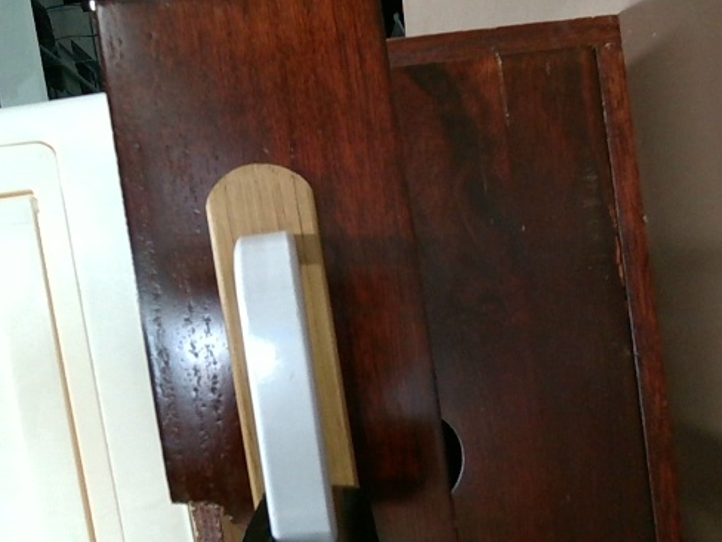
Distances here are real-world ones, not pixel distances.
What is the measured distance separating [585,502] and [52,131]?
0.870 ft

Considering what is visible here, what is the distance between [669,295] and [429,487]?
13.2 cm

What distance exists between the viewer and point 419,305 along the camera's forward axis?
16.5cm

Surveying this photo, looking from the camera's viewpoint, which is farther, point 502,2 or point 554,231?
point 502,2

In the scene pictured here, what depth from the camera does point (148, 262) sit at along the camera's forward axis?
0.537 ft

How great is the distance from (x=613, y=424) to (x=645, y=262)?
69 millimetres

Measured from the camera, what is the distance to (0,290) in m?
0.225

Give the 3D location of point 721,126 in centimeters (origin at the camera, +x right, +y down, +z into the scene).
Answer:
(11.6, -4.6, 18.9)

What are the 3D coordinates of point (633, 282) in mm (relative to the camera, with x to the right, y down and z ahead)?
(113, 5, 238)

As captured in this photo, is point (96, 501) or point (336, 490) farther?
point (96, 501)

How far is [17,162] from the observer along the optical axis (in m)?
0.225

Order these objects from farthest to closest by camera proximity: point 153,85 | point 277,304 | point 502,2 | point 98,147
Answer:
1. point 502,2
2. point 98,147
3. point 153,85
4. point 277,304

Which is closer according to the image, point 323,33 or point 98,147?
point 323,33

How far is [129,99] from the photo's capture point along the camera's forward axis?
159mm

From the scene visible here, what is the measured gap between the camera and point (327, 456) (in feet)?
0.439

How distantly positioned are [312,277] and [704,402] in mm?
163

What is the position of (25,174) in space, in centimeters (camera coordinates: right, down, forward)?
(-13.2, -3.8, 22.5)

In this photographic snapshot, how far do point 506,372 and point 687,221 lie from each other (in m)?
0.087

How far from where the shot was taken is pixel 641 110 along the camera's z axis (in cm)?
23.1

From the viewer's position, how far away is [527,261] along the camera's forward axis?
9.25 inches

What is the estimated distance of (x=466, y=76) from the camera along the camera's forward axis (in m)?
0.232

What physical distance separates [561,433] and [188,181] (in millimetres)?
178

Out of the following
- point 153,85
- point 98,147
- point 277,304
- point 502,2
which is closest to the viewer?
point 277,304
